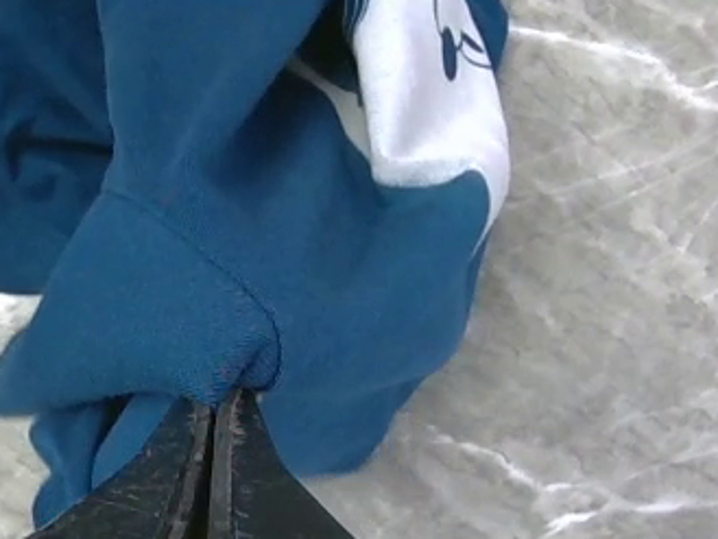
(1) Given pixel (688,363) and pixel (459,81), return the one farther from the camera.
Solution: pixel (688,363)
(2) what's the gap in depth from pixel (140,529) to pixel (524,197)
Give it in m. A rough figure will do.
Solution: 0.30
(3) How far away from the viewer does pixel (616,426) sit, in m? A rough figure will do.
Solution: 0.39
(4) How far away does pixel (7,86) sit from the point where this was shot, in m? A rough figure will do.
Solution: 0.31
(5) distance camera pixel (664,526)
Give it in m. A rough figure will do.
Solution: 0.39
